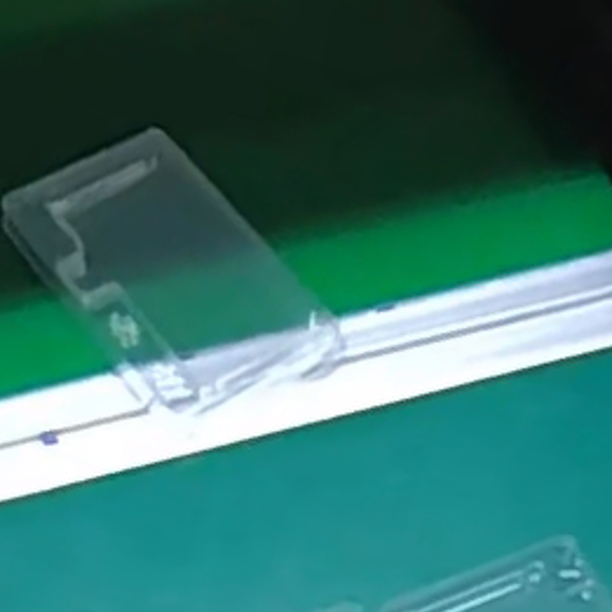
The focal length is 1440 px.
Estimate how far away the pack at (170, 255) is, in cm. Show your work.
Endpoints: (75, 162), (257, 385)
True span ≈ 10.8 cm
Apparent span = √((257 − 75)² + (385 − 162)²) = 288 px
Distance = focal length × true span ÷ apparent span = 1440 × 10.8 ÷ 288 = 54.0 cm
